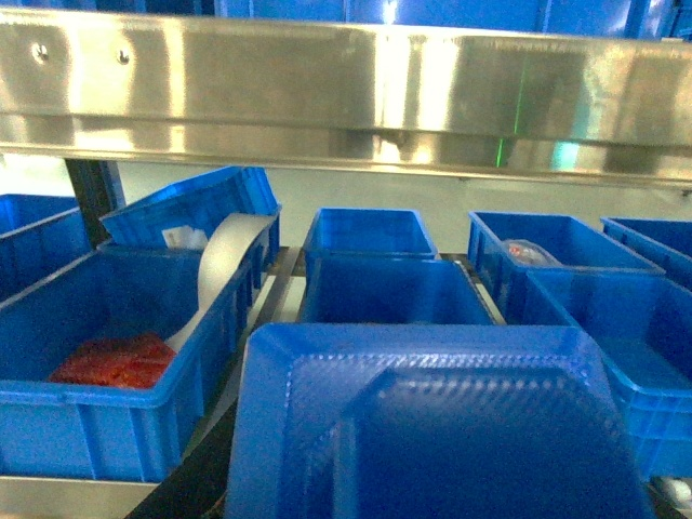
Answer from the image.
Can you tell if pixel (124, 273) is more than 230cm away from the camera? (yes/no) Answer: no
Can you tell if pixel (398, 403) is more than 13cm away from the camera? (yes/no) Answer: no
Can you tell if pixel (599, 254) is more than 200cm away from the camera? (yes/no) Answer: no
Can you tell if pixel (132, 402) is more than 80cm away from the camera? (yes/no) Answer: no
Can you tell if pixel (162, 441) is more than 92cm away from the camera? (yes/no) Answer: no
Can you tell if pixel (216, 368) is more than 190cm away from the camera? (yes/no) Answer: no
